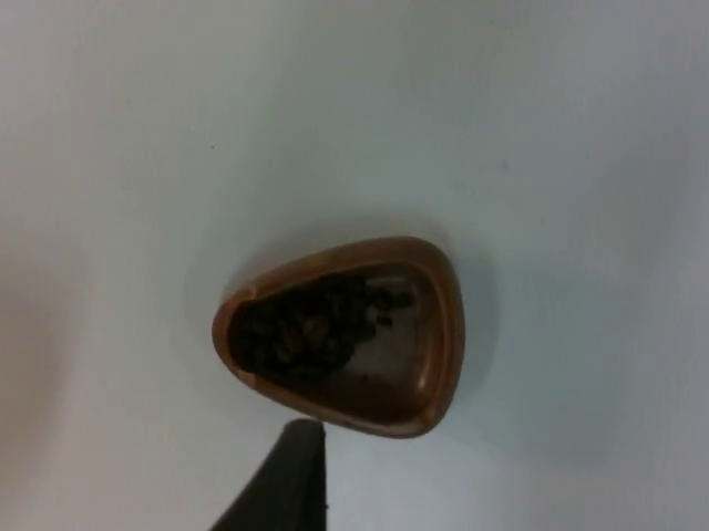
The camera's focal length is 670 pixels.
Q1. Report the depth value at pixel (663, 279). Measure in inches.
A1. Around 10.6 in.

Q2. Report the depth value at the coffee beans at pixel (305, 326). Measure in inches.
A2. Around 10.4 in.

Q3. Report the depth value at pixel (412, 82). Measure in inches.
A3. Around 10.6 in.

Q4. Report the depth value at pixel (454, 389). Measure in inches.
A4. Around 10.2 in.

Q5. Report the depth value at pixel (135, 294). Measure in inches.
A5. Around 10.9 in.

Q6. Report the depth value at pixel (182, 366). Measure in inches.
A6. Around 10.9 in.

